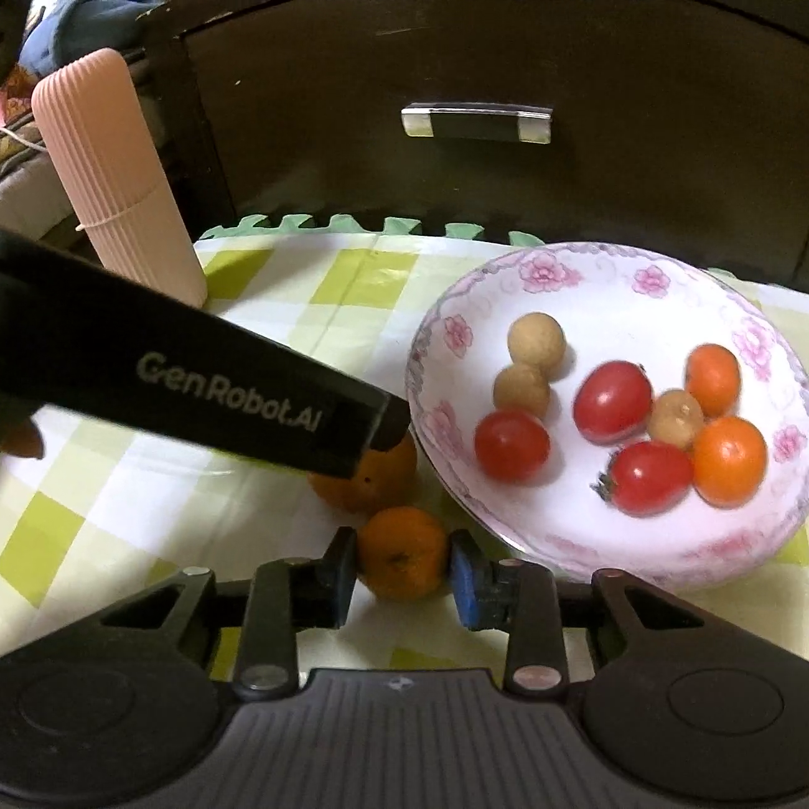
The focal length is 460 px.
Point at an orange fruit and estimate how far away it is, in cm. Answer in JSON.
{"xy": [404, 546], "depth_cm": 13.1}
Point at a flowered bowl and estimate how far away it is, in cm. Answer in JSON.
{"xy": [632, 304], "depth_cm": 21.8}
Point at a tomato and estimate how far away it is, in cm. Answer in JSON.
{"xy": [612, 406], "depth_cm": 16.6}
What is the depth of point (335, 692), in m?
0.05
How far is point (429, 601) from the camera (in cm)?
16.1
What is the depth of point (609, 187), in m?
0.24
